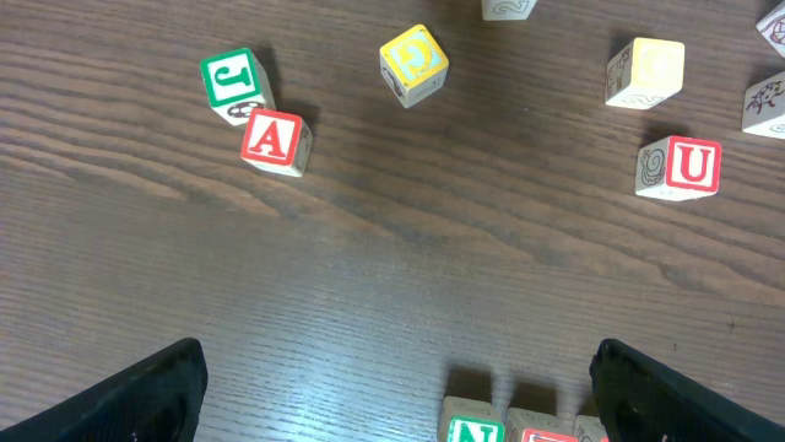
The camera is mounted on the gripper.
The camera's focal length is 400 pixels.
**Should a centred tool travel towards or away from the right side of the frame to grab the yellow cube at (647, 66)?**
towards

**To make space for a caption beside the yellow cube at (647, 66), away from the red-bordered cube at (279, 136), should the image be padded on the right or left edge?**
right

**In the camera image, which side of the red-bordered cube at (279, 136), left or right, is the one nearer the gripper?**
right

